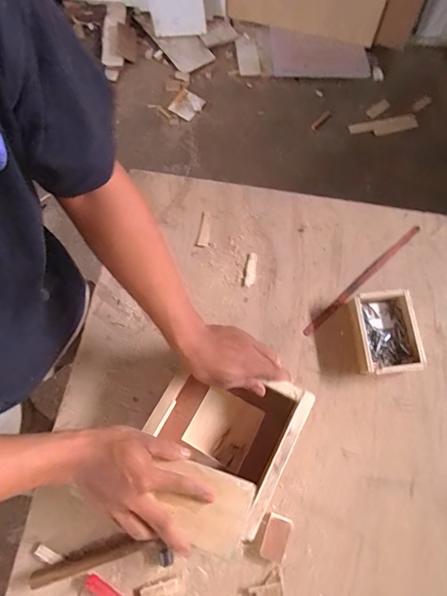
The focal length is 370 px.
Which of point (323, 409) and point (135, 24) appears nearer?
point (323, 409)

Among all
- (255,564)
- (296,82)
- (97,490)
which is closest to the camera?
(97,490)

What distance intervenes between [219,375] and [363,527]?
0.32m

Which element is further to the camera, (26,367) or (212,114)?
(212,114)

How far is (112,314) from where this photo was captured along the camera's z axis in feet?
2.13

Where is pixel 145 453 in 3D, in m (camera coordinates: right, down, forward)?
(-0.094, 0.189, 0.482)

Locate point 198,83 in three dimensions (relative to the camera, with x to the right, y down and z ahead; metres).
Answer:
(-0.119, -1.048, 1.742)

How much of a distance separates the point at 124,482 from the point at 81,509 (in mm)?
162

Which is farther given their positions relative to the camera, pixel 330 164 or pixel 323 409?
pixel 330 164

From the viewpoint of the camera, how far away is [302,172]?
167.5 centimetres

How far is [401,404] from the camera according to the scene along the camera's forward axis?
0.59m

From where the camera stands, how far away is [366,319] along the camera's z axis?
605mm

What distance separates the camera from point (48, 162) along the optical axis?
0.32 meters

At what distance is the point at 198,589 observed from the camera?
545 mm

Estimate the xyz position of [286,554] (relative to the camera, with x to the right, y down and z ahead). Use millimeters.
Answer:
(92, 360, 548)

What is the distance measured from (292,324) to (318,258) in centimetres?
13.2

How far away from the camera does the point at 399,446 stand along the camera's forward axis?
1.900 ft

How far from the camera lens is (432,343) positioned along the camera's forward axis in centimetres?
61.8

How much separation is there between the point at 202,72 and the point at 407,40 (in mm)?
1076

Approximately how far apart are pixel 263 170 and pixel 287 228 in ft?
3.65

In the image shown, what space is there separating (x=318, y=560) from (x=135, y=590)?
25.6 cm

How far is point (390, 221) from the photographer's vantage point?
26.12 inches

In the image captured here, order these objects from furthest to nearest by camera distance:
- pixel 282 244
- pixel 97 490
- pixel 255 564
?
pixel 282 244 → pixel 255 564 → pixel 97 490
